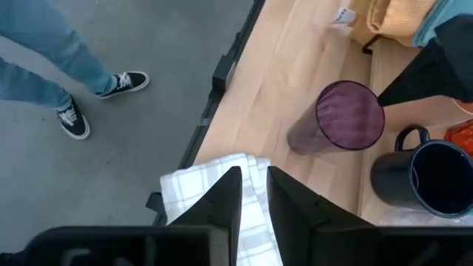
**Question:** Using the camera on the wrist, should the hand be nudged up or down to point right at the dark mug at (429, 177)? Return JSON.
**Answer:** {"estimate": "down"}

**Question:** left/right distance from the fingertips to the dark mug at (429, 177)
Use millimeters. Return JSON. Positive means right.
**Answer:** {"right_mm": 300}

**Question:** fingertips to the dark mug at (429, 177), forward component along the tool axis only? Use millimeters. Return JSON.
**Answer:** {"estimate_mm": 237}

